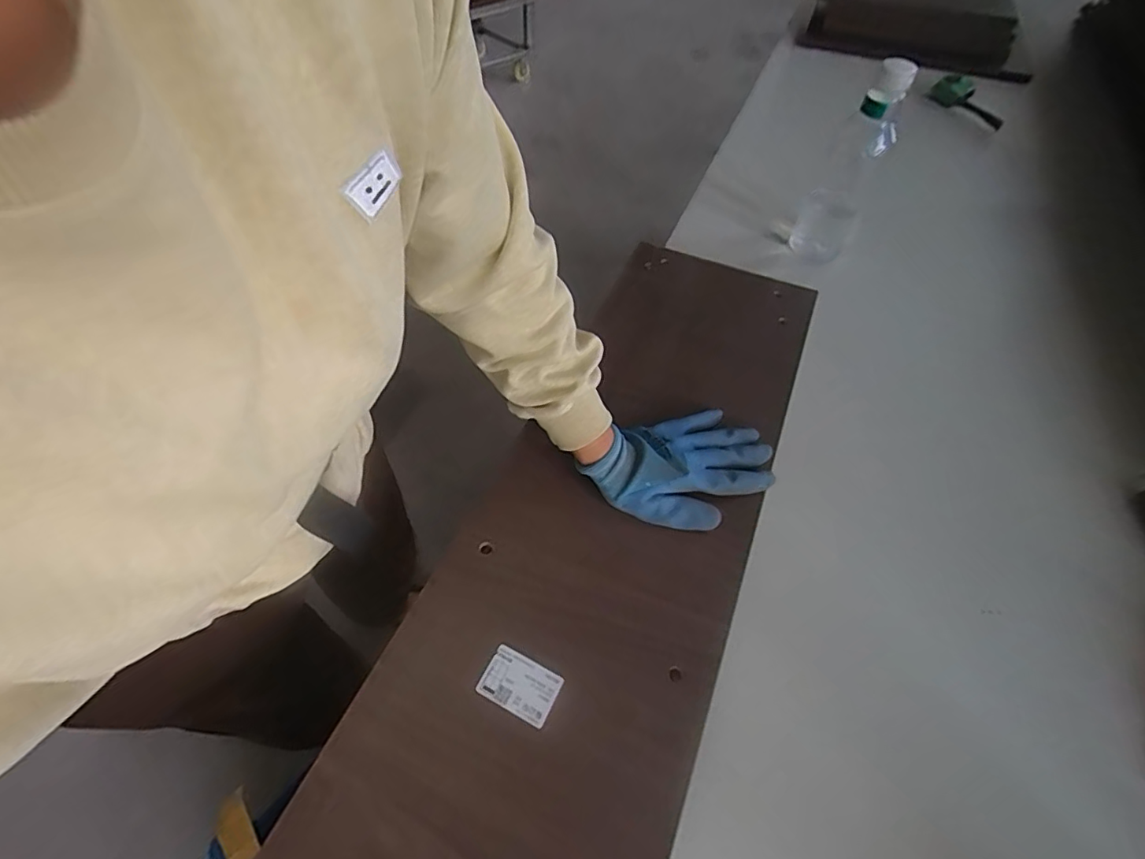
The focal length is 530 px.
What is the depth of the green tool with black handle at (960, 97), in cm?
108.7
